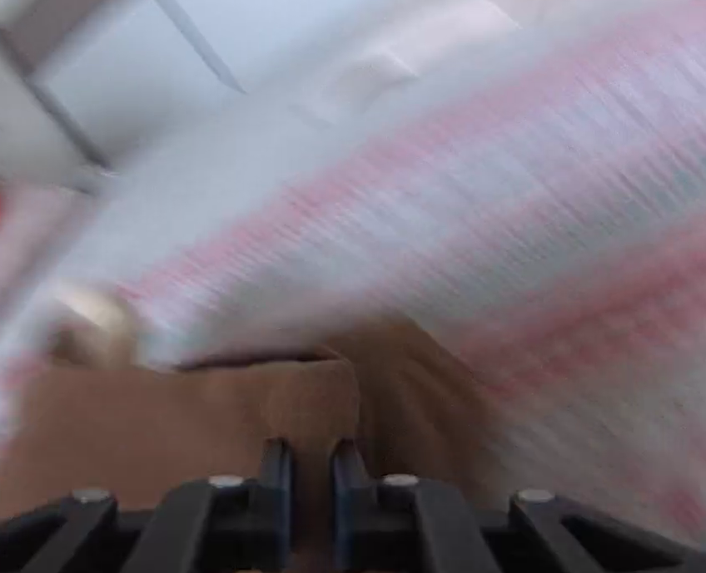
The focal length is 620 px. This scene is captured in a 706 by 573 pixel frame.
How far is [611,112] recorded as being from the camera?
0.388m

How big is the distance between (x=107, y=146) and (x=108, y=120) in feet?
0.405

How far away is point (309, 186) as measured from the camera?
24.28 inches

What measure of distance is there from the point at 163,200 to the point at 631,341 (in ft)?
2.930

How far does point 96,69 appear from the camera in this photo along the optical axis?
214.1 centimetres

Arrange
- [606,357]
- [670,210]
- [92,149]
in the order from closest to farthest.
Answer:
[606,357], [670,210], [92,149]

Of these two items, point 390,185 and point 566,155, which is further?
point 390,185

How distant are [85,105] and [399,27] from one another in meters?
1.761

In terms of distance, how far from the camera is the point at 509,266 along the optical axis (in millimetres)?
328

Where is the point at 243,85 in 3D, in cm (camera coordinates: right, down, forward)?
(-39.2, -74.0, 214.7)

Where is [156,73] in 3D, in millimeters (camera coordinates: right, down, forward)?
(-725, -809, 2139)

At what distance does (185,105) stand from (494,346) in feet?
7.124

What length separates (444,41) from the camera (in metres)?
0.701

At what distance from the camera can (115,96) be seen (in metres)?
2.205

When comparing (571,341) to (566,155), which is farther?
(566,155)

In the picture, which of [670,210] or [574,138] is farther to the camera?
[574,138]

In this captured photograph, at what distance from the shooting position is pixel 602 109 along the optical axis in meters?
0.400

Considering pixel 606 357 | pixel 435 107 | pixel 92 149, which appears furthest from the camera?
pixel 92 149

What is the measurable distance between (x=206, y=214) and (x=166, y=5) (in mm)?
1572

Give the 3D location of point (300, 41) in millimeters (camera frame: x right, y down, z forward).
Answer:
(-172, -858, 2026)

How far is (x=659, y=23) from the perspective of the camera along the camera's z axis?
0.454 metres

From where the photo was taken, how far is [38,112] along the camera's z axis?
86.06 inches

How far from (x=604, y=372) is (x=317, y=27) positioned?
2.000 m
